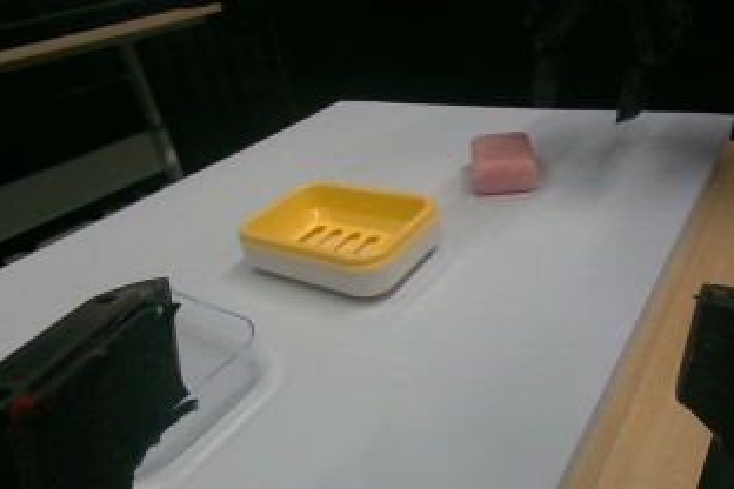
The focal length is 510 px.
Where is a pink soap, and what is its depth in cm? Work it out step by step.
Location: (504, 163)
Edges: (471, 166), (534, 160)
Size in pixels = sqrt((534 - 471)^2 + (166 - 160)^2) = 63 px
Real size ≈ 5.1 cm
Distance = focal length * real size / size in pixels = 510 * 5.1 / 63 = 41.3 cm
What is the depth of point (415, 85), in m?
1.41
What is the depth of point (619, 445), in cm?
23.7
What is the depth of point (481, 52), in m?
1.23
